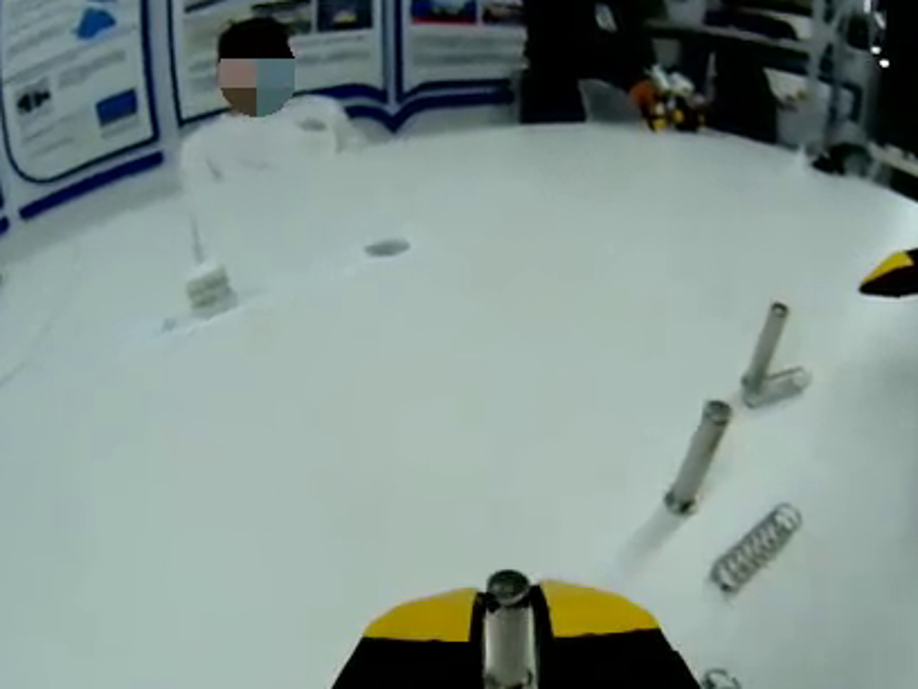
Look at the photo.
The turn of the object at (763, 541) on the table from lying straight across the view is 26 deg.
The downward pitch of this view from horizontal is 34 deg.
